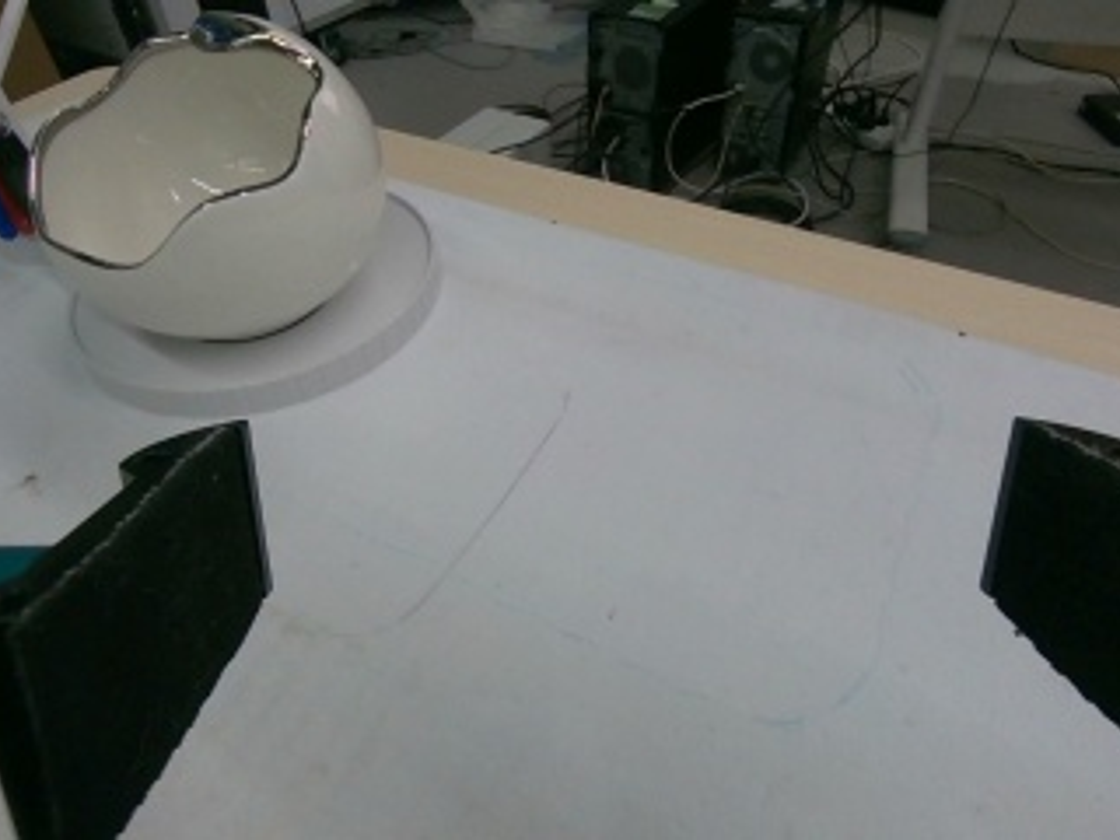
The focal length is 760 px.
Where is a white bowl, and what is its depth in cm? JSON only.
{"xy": [211, 169], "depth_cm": 34.7}
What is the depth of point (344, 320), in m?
0.33
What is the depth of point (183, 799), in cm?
20.7
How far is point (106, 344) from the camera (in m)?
0.33
